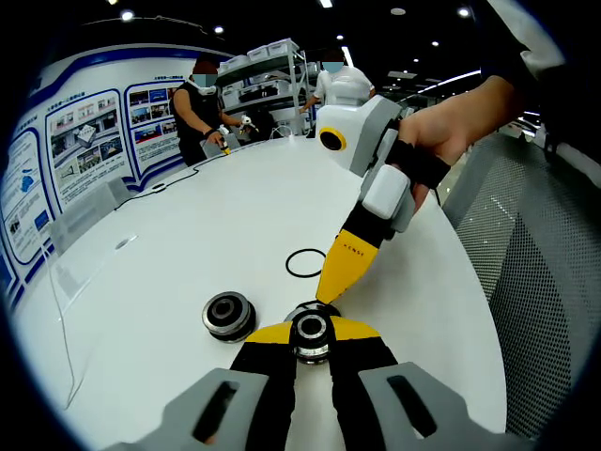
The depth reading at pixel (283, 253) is 22.2 centimetres.
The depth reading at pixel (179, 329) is 13.8 centimetres.
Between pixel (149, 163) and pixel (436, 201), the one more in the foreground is pixel (436, 201).
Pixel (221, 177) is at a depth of 59.4 centimetres.
